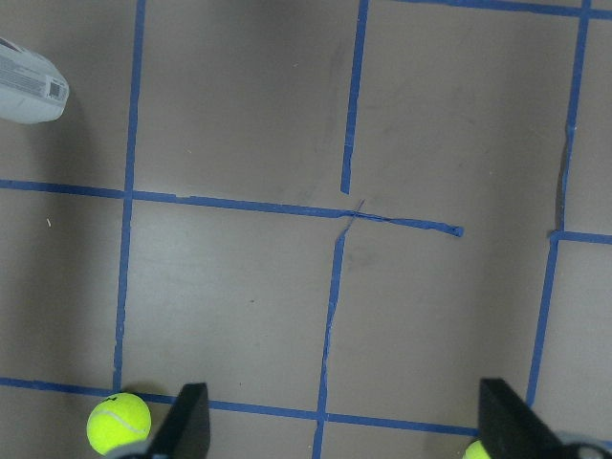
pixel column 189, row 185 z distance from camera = 19.8 inches
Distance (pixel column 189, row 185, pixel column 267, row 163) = 3.6 inches
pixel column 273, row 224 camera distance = 19.8 inches
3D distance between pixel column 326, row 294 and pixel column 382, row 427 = 6.8 inches
